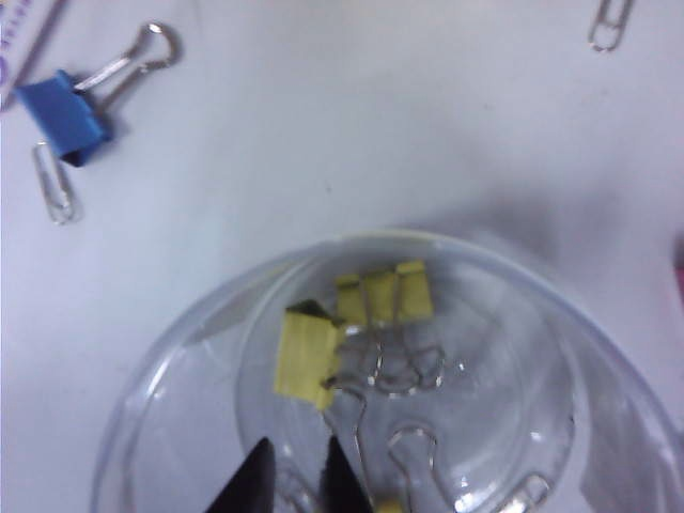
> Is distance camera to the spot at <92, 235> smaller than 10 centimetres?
Nope
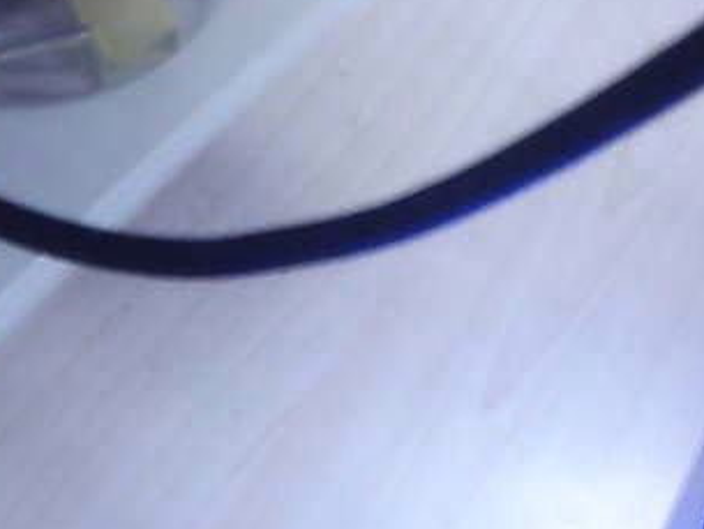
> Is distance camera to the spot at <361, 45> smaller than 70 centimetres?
Yep
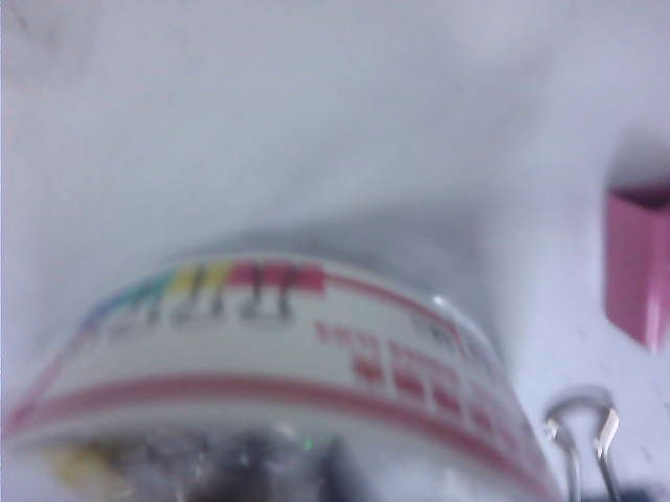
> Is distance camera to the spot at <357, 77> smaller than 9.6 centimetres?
Yep
